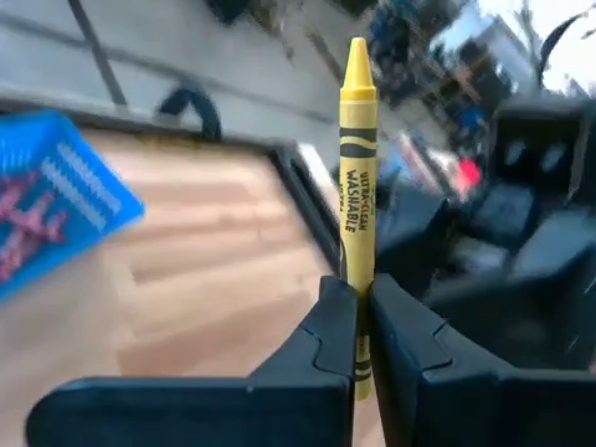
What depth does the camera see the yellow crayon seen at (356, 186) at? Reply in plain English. Approximately 9.3 cm.
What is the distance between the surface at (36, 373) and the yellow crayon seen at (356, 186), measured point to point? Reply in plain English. roughly 30.4 cm
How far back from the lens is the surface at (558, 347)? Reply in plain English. Somewhere near 14.8 cm.
